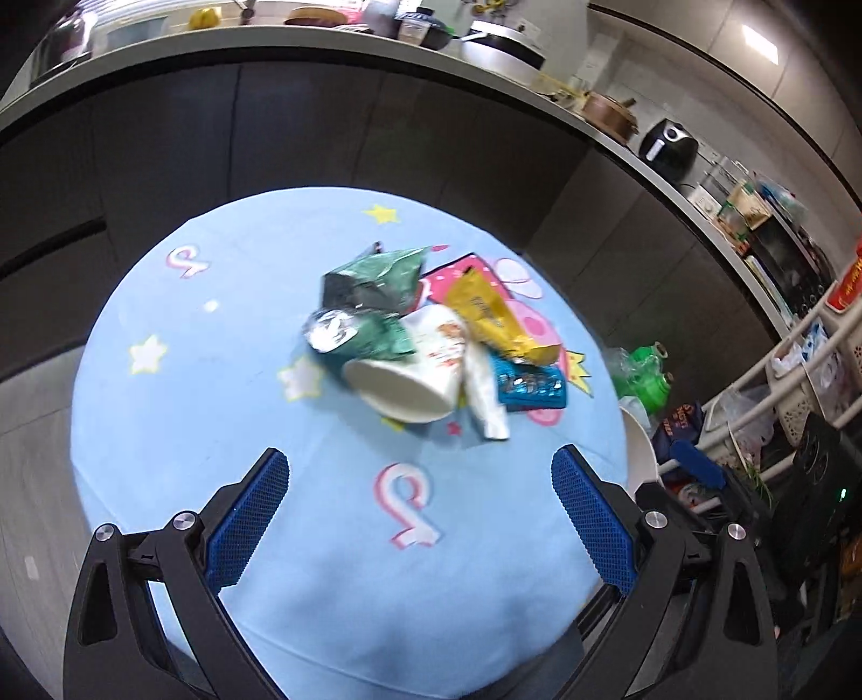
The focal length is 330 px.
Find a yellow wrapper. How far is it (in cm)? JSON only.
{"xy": [477, 302], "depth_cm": 27.9}
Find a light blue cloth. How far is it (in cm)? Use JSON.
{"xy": [342, 613], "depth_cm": 15.2}
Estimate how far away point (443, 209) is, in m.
1.077
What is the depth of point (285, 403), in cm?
22.1
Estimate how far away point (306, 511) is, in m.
0.184
